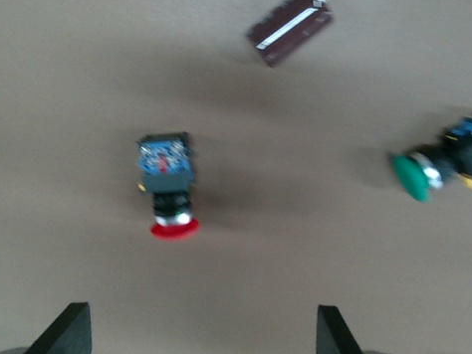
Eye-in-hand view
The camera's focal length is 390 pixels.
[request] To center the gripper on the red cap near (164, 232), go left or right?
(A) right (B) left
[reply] (B)
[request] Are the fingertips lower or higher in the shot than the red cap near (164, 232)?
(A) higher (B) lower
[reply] (B)
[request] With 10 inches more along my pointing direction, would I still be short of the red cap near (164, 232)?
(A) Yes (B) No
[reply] (B)
